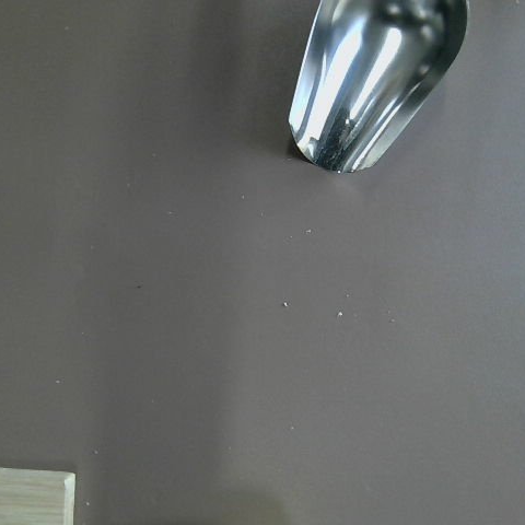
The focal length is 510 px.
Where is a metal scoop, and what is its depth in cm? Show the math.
Location: (377, 55)
Edges: (303, 60), (428, 93)
Size in the image = √((428 - 303)² + (93 - 60)²) = 129 px
Physical size ≈ 8.7 cm
Distance from the camera = focal length · physical size / size in the image = 510 · 8.7 / 129 = 34.4 cm
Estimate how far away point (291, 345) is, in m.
0.36
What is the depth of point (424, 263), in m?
0.36
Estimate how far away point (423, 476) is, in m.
0.36
